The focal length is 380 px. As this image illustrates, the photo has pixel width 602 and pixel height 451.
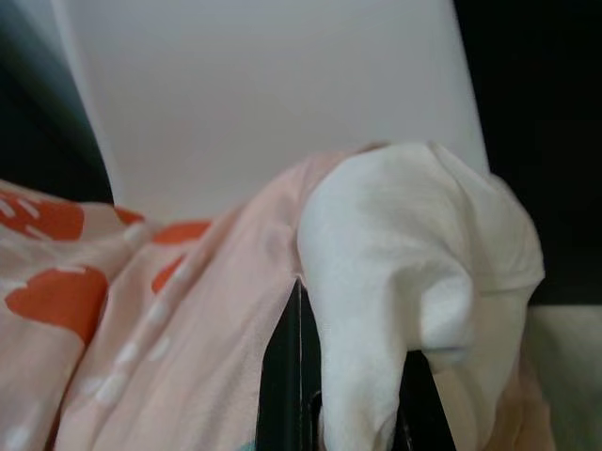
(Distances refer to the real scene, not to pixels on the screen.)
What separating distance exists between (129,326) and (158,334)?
0.020 m

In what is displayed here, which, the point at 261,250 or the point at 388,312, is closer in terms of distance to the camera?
the point at 388,312

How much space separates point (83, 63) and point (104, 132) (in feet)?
0.214

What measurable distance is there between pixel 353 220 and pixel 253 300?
50mm

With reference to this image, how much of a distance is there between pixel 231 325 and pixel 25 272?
0.420 feet

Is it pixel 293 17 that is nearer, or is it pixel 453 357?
pixel 453 357

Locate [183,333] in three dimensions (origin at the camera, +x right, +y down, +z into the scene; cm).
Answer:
(-4.6, 4.4, 14.9)

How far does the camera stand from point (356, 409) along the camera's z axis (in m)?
0.064

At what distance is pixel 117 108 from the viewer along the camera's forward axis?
0.365 meters

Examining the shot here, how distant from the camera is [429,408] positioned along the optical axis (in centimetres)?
6.6

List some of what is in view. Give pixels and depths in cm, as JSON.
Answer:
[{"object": "pillow", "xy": [415, 255], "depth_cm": 7.8}]

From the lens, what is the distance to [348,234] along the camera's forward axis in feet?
0.285

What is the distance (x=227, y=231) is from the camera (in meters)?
0.202

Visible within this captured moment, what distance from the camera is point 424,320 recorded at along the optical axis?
75mm

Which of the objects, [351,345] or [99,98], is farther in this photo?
[99,98]

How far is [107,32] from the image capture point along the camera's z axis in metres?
0.329

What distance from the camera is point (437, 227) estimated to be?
9.2 centimetres

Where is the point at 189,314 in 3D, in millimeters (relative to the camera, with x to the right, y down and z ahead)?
(-46, 39, 158)
